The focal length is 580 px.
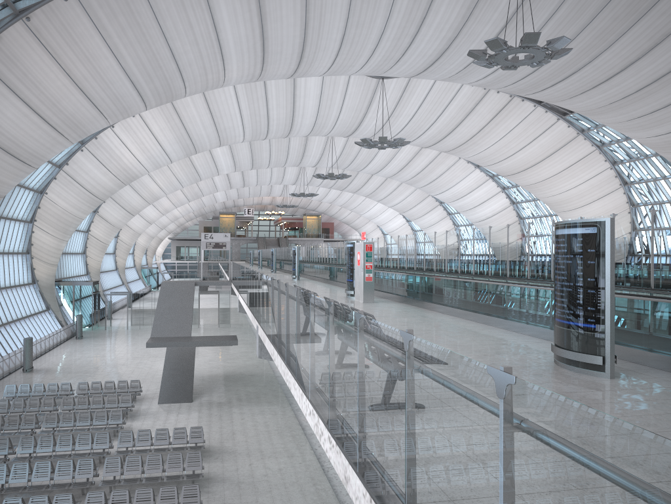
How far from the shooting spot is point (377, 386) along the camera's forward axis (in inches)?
132

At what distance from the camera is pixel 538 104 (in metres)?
44.8

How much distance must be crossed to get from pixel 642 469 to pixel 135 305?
5151 centimetres

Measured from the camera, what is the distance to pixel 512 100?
147 ft

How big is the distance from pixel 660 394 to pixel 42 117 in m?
26.3

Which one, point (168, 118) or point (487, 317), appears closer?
point (487, 317)

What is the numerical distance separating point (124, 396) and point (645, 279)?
19.6 metres

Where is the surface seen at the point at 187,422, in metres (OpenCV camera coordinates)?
(-5.65, 6.50, 22.12)

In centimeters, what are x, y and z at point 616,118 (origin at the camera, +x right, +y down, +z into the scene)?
(1752, -830, 3616)

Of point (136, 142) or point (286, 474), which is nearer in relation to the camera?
point (286, 474)

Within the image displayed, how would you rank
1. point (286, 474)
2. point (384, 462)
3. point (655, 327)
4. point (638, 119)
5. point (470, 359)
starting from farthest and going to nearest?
point (638, 119), point (286, 474), point (655, 327), point (384, 462), point (470, 359)

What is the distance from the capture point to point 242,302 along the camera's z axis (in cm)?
1946

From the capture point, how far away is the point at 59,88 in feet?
80.9

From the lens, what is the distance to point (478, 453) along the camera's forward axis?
2.08 m

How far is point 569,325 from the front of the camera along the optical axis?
7261 mm

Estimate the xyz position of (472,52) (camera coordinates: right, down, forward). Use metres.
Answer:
(5.36, -7.83, 22.79)

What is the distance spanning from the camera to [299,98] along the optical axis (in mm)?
43290

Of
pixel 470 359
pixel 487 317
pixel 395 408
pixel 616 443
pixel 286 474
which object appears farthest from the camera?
pixel 286 474

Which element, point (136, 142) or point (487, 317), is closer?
point (487, 317)

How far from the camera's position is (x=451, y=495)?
2317 mm

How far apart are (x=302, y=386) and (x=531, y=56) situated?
2109 centimetres

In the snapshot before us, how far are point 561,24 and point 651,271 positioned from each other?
73.9 feet

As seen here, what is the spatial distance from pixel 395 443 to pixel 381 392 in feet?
1.07
